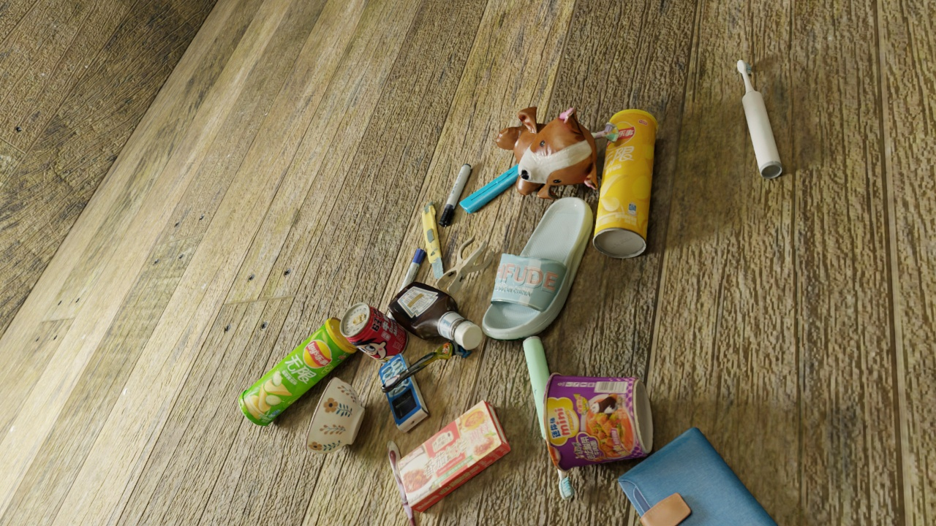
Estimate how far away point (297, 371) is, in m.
1.09
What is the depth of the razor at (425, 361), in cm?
98.1
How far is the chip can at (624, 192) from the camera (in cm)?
93.2
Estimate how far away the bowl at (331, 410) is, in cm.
99.9
